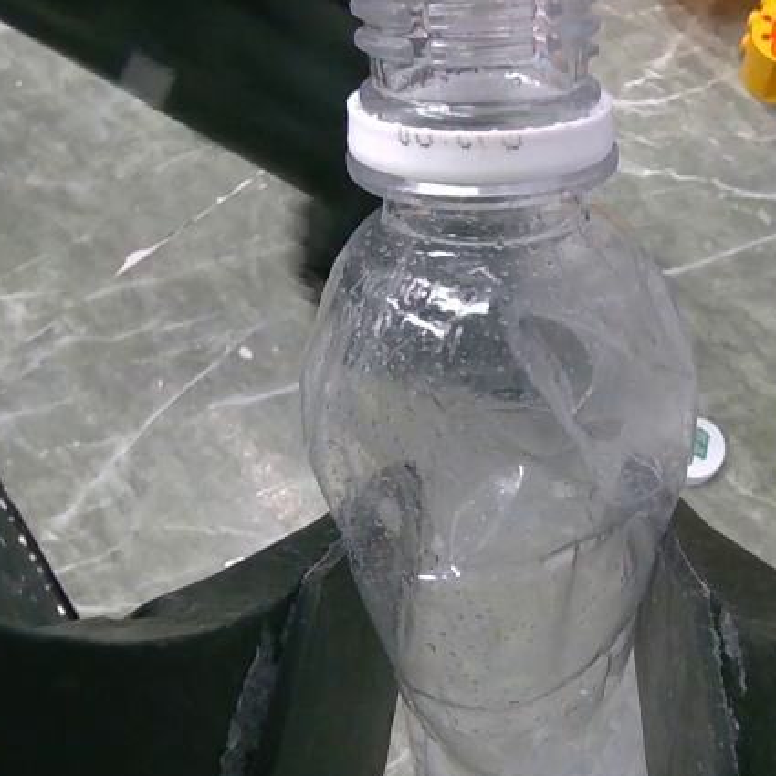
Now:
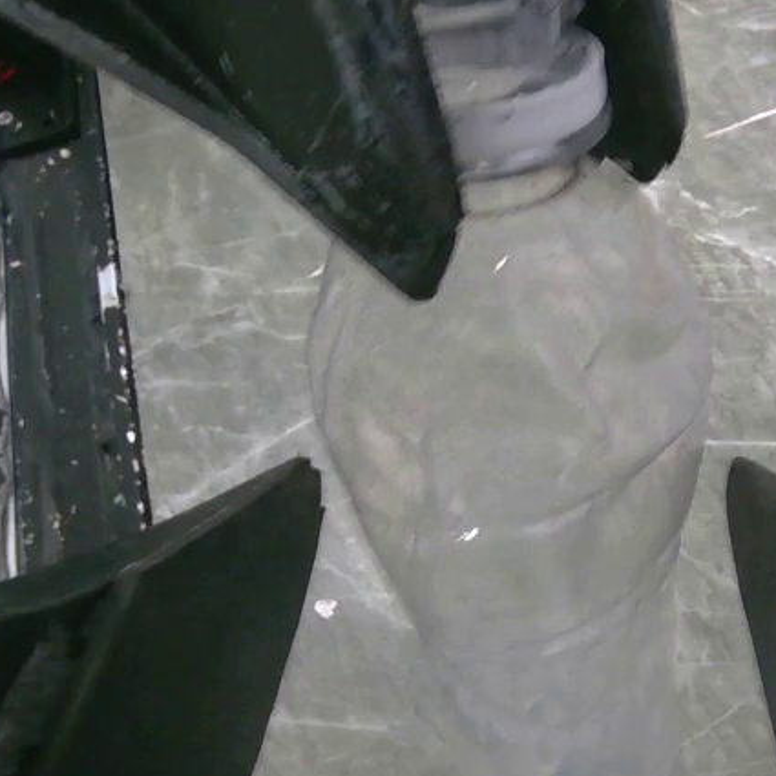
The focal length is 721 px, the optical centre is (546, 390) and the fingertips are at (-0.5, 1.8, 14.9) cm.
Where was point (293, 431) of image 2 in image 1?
[150, 422]
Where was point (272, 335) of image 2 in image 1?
[99, 340]
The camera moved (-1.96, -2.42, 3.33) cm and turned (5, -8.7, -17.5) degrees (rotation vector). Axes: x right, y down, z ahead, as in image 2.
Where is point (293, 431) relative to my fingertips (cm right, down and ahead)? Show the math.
In image 1: (150, 422)
Lens distortion: small
Corrected for the turn = (150, 422) rotated by (-5, 8.7, 17.5) degrees = (280, 383)
Disparity in y = 383 - 431 = -48 px
Pixels from centre = 383 - 390 = -7 px
Depth = (focal length * move down - pixels from centre * move ahead) / disparity = (721 * (-2.42) - (-7) * 3.33) / (-48) = (-1744.82 - (-23.31)) / (-48) = -1721.51 / (-48) = 35.9 cm
Right of the camera = (x - centre x) * depth / focal length = (293 - 546) * 35.9 / 721 = -12.6 cm
Down from the camera = (y - centre y) * depth / focal length = (431 - 390) * 35.9 / 721 = 2.0 cm
Offset = (right, down, depth) - fingertips = (-12.6, 2.0, 35.9) - (-0.5, 1.8, 14.9) = (-12.1, 0.2, 21.0) cm
Is that point where the fingertips would close? no
